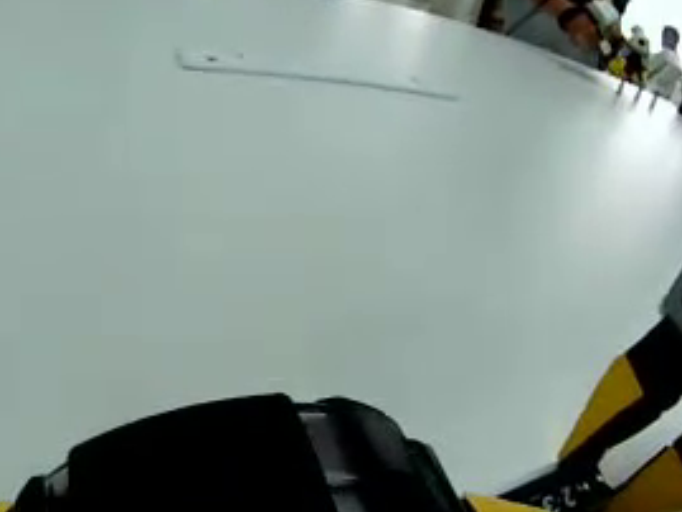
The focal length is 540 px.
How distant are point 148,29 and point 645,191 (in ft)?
1.907

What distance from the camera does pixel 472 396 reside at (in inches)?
8.48

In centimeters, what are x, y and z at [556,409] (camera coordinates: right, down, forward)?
(10.0, 6.8, 22.3)

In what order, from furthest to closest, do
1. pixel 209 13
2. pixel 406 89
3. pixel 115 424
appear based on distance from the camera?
1. pixel 209 13
2. pixel 406 89
3. pixel 115 424

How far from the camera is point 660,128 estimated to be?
997 mm

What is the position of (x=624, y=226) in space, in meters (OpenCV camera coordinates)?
(0.255, -0.026, 0.431)

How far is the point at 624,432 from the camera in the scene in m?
0.176

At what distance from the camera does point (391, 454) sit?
0.084 meters

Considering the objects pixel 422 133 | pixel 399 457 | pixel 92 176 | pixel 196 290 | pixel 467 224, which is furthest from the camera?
pixel 422 133

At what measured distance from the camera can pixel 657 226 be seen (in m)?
0.466

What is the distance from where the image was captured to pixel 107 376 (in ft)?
0.560

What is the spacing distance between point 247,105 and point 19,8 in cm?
36.9

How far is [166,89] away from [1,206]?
7.62 inches

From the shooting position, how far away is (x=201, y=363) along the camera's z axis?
7.44 inches

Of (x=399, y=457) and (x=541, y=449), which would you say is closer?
(x=399, y=457)

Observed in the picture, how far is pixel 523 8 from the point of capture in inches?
52.56

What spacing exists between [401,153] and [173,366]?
0.875ft

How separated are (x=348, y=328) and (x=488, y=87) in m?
0.560

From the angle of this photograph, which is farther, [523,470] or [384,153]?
[384,153]

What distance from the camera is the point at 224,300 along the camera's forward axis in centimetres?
21.9

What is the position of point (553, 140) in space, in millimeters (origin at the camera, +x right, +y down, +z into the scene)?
(248, -130, 576)

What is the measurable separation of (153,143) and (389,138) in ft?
0.618
